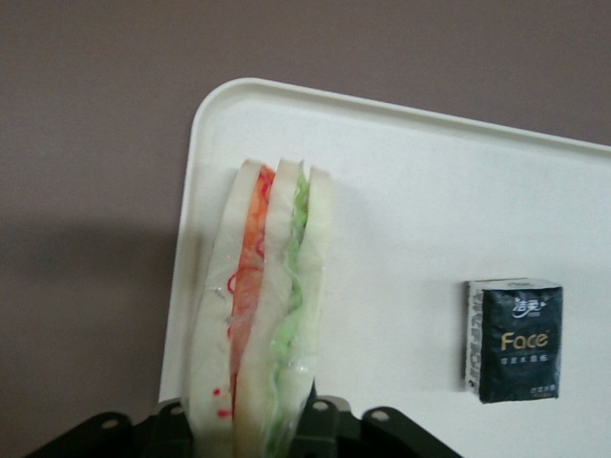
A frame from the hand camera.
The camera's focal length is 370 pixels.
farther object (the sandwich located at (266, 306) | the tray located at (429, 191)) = tray
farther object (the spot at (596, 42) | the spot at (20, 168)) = spot at (596, 42)
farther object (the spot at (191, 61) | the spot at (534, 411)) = spot at (534, 411)
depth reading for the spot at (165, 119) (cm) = 21.8
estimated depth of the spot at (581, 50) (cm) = 24.8
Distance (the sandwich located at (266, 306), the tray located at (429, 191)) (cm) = 15.5
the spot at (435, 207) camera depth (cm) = 24.0
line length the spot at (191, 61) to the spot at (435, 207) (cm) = 17.6
